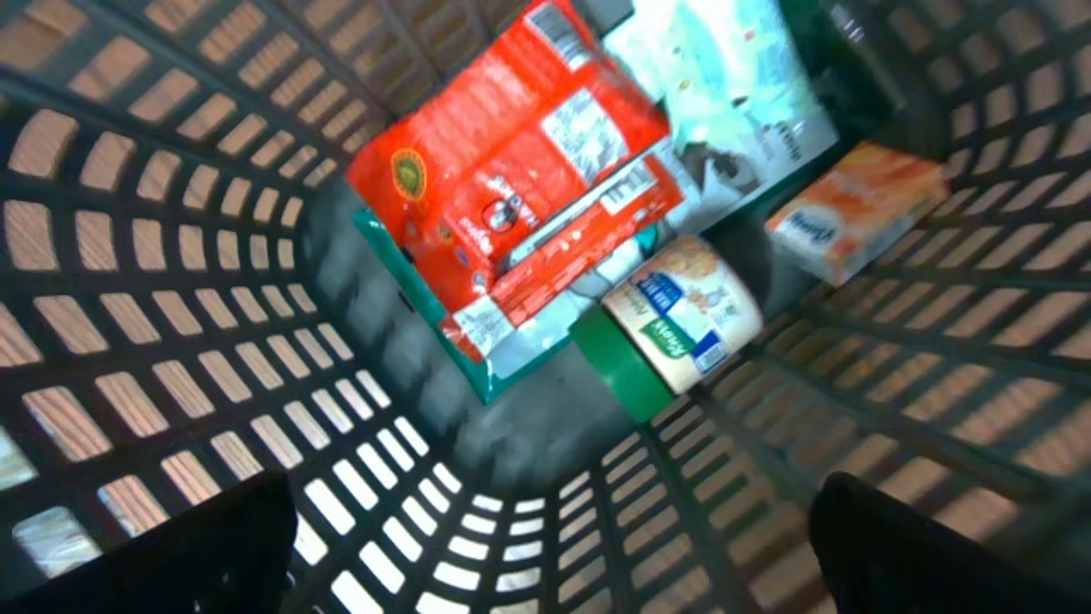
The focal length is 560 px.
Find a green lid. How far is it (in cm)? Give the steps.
Location: (638, 386)
Edges: (583, 315), (658, 412)
Size in pixels = √((658 - 583)² + (412 - 315)²) = 123 px
True size ≈ 6.2 cm
Distance from the camera = focal length · true size / size in pixels = 560 · 6.2 / 123 = 28.2 cm
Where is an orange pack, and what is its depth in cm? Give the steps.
Location: (474, 178)
Edges: (412, 258), (630, 82)
Size in pixels = √((630 - 412)² + (258 - 82)²) = 280 px
True size ≈ 15.4 cm
Distance from the camera = focal length · true size / size in pixels = 560 · 15.4 / 280 = 30.8 cm
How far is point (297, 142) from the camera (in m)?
0.276
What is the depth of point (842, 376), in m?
0.222
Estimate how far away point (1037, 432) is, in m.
0.142
